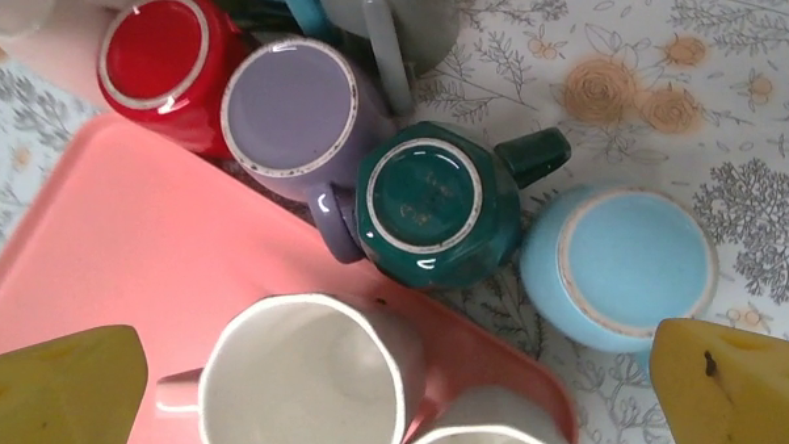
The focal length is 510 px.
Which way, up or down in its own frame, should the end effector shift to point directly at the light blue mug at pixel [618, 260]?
down
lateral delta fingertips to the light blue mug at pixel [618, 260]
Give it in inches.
right by 3.4 inches
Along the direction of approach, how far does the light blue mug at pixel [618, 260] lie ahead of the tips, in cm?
8.9 centimetres
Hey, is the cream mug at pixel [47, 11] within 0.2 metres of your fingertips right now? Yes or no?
no
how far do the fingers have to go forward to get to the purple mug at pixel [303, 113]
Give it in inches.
6.7 inches
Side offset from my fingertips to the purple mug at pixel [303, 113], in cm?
left by 4.3 centimetres
